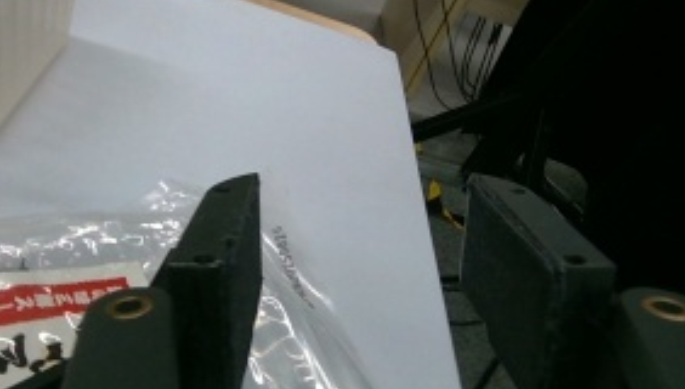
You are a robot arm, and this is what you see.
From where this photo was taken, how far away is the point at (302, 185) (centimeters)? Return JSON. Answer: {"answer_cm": 27.9}
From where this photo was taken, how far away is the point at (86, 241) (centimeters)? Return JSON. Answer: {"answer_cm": 19.0}
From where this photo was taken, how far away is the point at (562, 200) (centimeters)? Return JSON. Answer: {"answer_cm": 146.4}
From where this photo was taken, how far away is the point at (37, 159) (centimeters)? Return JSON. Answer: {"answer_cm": 22.9}
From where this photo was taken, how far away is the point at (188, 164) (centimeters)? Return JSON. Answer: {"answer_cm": 26.0}
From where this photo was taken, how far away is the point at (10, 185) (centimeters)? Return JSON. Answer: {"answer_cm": 21.4}
